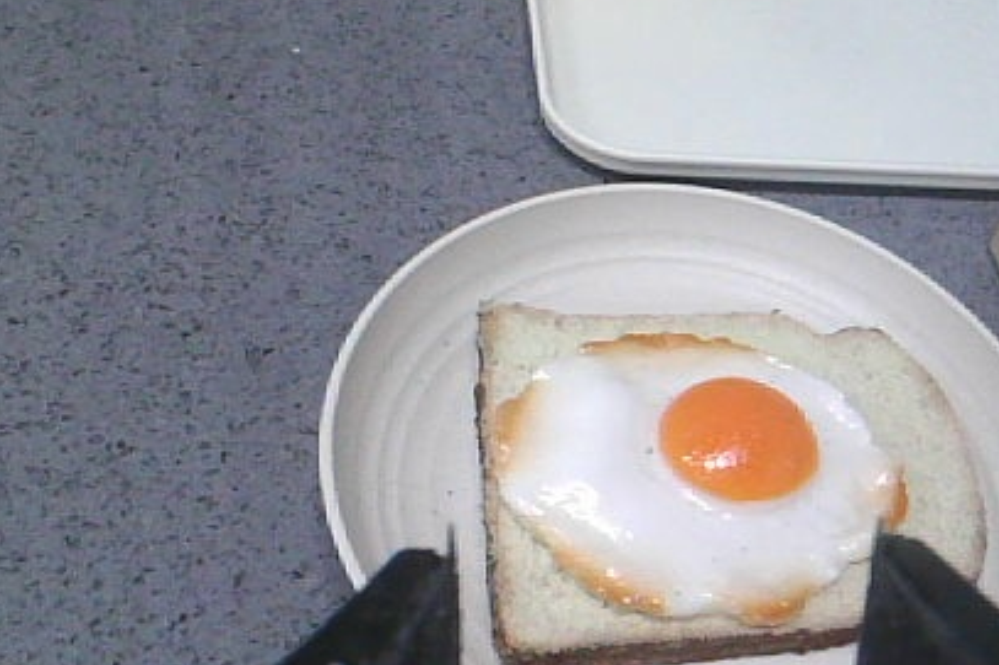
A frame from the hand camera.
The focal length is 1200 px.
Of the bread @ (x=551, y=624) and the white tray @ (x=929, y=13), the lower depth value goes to the bread.
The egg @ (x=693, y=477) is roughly 9.0 centimeters across.
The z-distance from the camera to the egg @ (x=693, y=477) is 30.6 centimeters.
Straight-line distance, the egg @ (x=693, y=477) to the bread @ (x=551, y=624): 5.2 centimeters.
